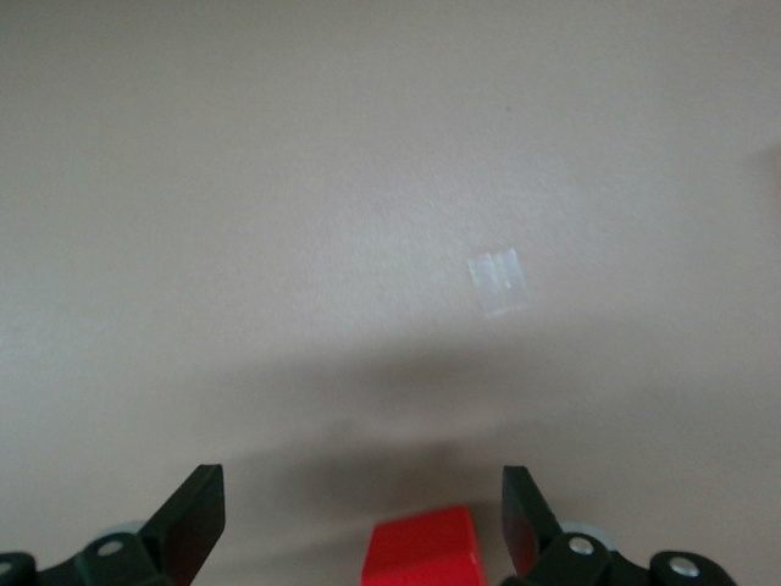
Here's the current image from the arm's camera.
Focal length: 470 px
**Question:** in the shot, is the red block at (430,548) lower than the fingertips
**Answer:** yes

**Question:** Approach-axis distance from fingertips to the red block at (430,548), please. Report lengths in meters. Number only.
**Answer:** 0.036

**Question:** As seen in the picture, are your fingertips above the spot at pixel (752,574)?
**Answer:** yes

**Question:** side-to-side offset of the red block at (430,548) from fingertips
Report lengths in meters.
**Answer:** right by 0.026

